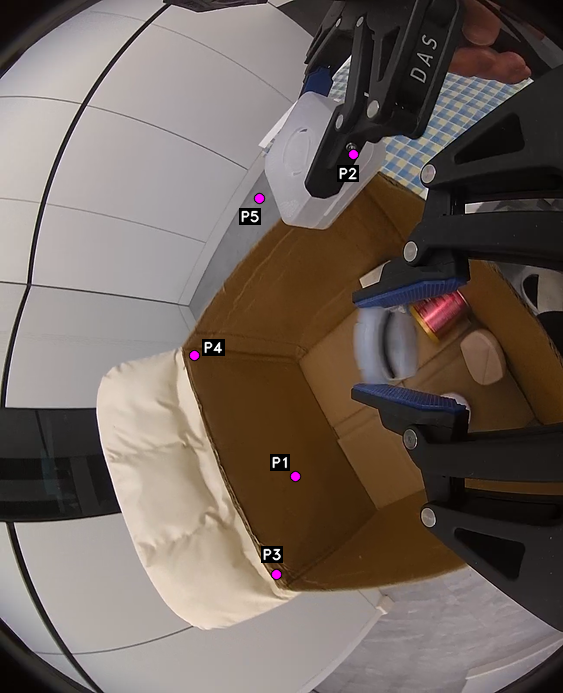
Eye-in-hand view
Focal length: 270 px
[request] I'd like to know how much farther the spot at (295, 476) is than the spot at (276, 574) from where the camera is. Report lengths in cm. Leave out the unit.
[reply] 10.3
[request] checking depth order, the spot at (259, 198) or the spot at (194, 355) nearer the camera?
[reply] spot at (194, 355)
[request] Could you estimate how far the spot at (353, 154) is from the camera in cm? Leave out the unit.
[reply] 9.5
